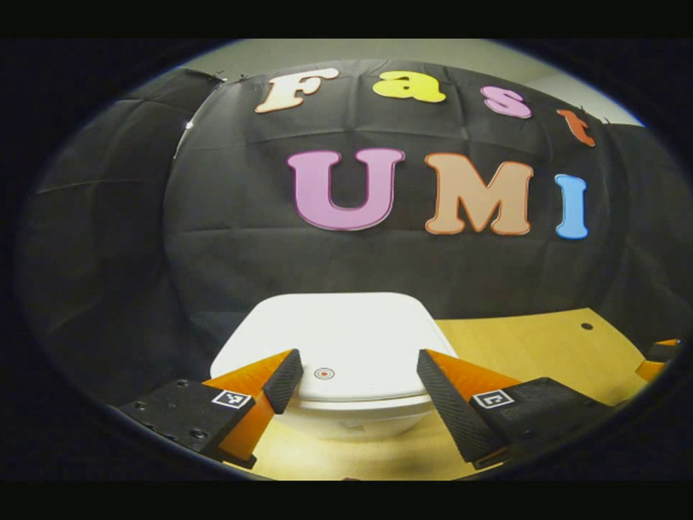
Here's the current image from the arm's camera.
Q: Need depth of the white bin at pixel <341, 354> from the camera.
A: 0.186 m
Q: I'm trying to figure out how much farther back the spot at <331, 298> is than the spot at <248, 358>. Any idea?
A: 0.119 m
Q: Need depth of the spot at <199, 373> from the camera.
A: 0.814 m
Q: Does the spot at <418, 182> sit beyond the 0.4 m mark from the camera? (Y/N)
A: Y
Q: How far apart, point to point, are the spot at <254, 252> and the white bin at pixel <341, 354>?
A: 0.623 m
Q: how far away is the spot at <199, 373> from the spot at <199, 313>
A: 0.375 m
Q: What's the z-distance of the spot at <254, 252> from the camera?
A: 0.717 m
